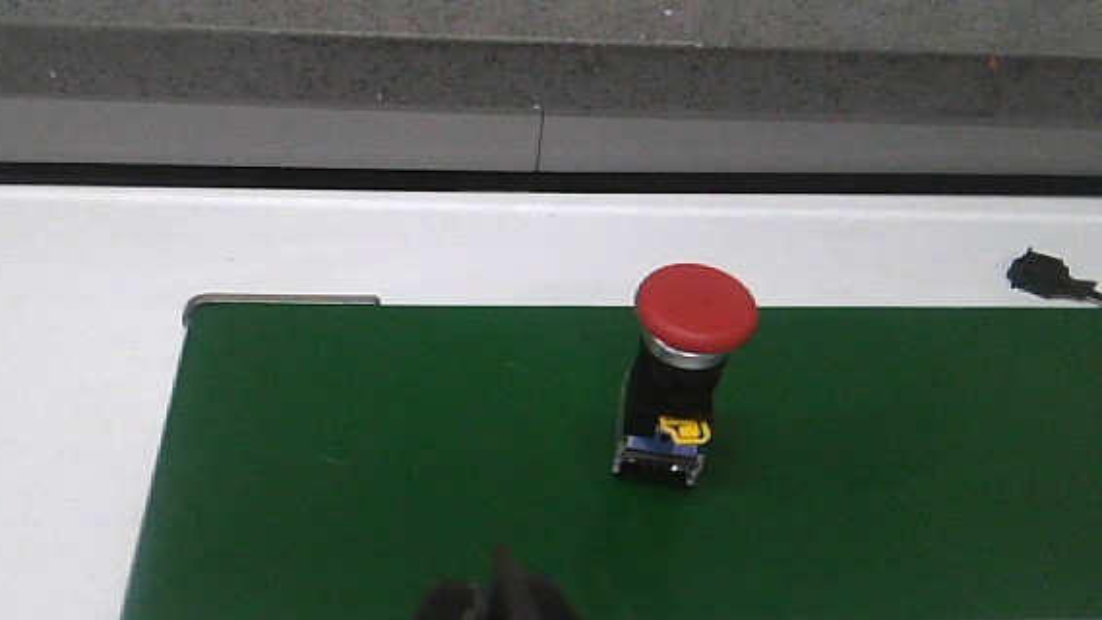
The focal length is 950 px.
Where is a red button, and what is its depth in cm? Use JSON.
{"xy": [696, 309], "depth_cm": 30.2}
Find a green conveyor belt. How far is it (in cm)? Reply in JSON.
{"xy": [905, 456], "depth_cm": 36.0}
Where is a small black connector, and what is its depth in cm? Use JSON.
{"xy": [1035, 272], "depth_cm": 52.1}
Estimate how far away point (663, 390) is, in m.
0.319
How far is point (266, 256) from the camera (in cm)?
51.6
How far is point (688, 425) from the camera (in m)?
0.328
